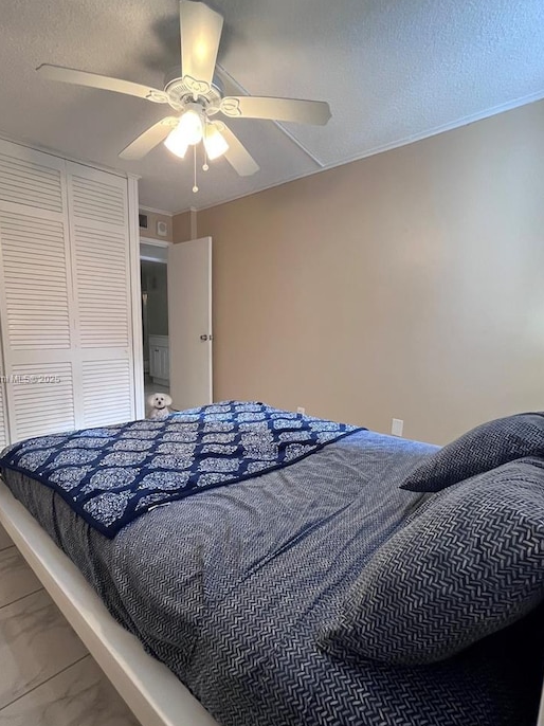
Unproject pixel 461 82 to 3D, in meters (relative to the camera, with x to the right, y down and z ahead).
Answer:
(1.03, -1.53, 2.13)

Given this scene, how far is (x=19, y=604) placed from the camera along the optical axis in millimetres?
1433

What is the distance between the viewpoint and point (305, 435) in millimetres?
1877

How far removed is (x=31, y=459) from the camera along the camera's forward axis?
1.47 m

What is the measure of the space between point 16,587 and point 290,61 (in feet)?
9.13

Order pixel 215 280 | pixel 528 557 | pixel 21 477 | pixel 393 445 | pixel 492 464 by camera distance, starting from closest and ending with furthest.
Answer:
1. pixel 528 557
2. pixel 492 464
3. pixel 21 477
4. pixel 393 445
5. pixel 215 280

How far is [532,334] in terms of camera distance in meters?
2.32

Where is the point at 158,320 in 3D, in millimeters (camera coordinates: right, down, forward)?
(-2293, -837, 7334)

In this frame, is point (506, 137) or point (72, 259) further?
point (72, 259)

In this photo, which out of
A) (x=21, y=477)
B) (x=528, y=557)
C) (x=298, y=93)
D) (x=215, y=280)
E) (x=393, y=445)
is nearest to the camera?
(x=528, y=557)

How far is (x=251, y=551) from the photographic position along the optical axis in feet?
2.99

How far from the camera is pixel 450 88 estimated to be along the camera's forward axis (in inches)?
85.7

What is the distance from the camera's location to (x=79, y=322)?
314 centimetres

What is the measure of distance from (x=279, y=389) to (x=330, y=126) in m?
2.15

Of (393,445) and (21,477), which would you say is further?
(393,445)

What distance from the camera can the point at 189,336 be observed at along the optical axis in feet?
13.9

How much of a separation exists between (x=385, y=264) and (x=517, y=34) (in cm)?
134

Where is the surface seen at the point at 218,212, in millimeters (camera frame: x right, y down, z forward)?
(-579, -1594, 3981)

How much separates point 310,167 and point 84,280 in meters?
2.13

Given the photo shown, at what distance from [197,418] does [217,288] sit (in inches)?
89.2

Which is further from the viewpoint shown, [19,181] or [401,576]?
[19,181]

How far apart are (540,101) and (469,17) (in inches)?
34.9

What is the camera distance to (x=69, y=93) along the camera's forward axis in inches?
84.3
